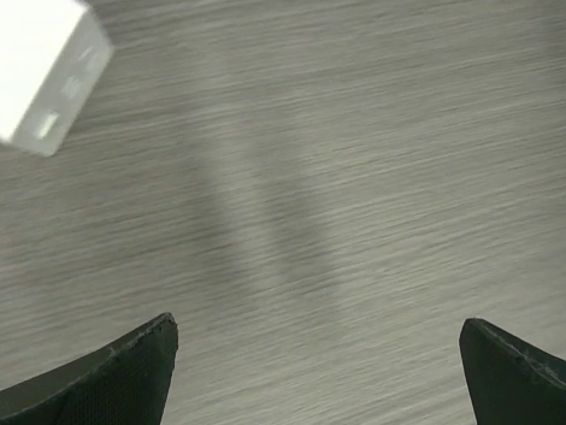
### How far ahead of your fingertips is the white cube adapter at (28,45), counting only the way the gripper faces? Roughly is fine.
Looking down the gripper's axis, the fingertips are behind the white cube adapter at (28,45) by 85 millimetres.

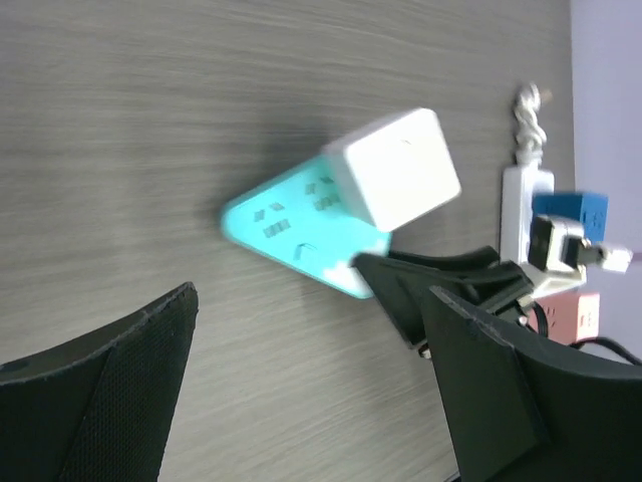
### How far ahead of your fingertips is the pink block at (572,311), counting only the way the gripper faces? Roughly is fine.
Looking down the gripper's axis, the fingertips are behind the pink block at (572,311) by 149 millimetres.

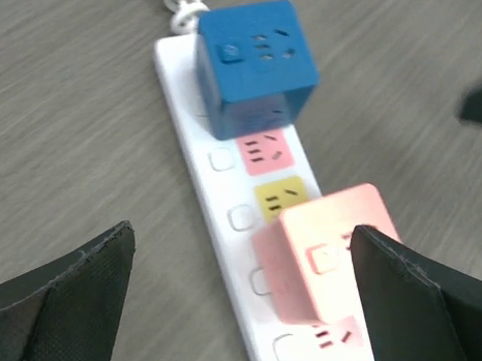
### How far ahead of your fingertips is the plug at (301,247), counting only the way the gripper faces? Roughly is fine.
Looking down the gripper's axis, the fingertips are behind the plug at (301,247) by 22 millimetres.

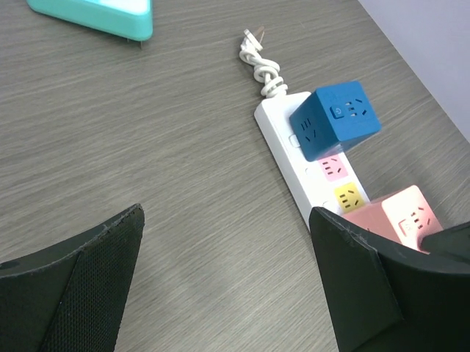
### How far ahead of your fingertips is the plug at (400,216), counting only the way the gripper faces? Roughly is fine.
Looking down the gripper's axis, the fingertips are behind the plug at (400,216) by 55 millimetres.

